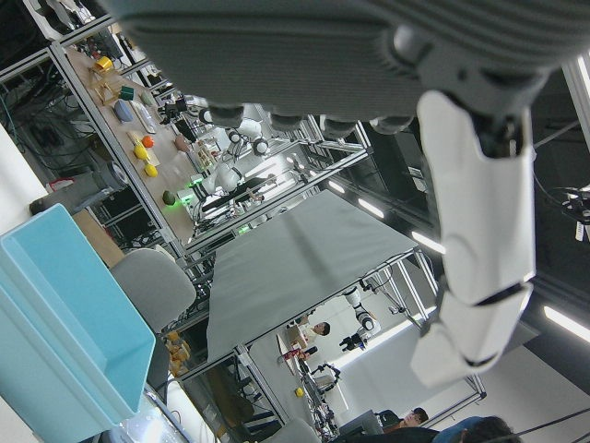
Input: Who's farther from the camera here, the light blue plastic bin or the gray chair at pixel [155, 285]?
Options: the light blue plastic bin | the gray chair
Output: the gray chair
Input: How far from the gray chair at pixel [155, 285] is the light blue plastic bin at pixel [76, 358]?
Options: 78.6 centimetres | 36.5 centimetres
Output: 78.6 centimetres
